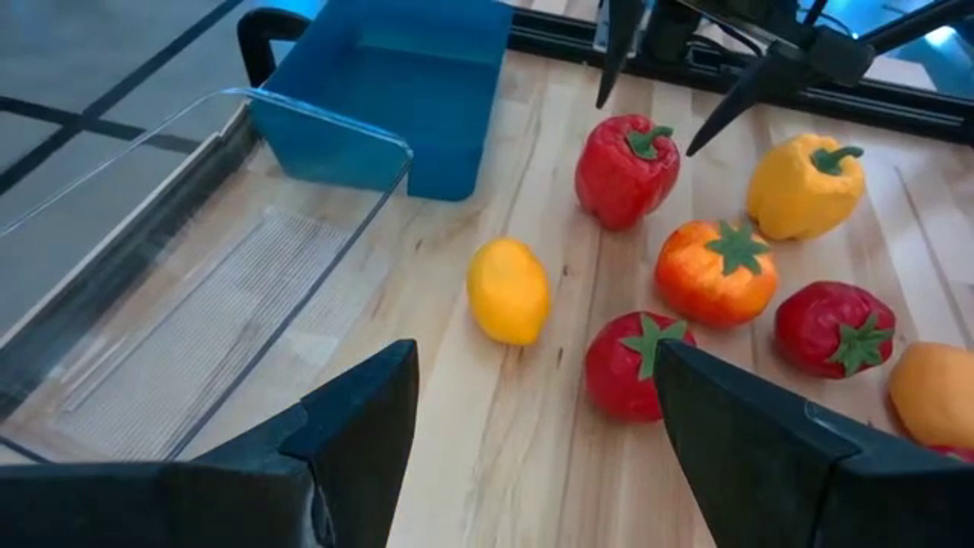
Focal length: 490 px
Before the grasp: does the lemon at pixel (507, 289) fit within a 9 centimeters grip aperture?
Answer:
yes
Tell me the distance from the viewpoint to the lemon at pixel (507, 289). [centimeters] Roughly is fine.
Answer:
32
